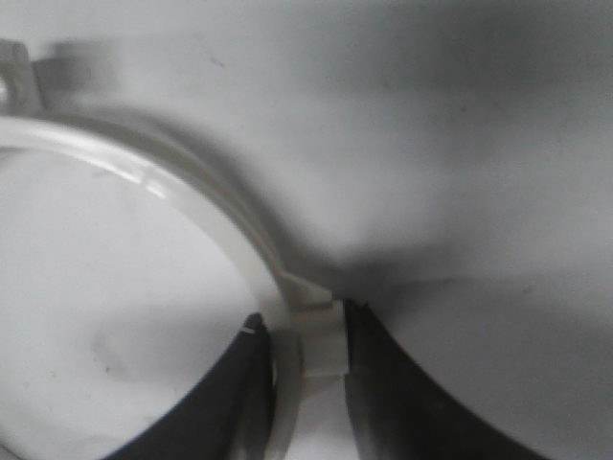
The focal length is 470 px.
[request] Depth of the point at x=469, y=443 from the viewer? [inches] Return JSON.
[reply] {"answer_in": 2.5}
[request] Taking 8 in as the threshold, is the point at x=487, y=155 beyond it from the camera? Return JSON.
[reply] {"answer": false}
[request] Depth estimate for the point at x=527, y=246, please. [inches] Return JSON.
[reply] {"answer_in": 4.8}
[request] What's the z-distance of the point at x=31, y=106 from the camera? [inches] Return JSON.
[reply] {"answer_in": 4.4}
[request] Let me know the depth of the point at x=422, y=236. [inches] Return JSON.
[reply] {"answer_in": 4.9}
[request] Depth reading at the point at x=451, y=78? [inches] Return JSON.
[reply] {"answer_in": 4.5}
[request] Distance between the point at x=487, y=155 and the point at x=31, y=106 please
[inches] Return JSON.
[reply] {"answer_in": 4.4}
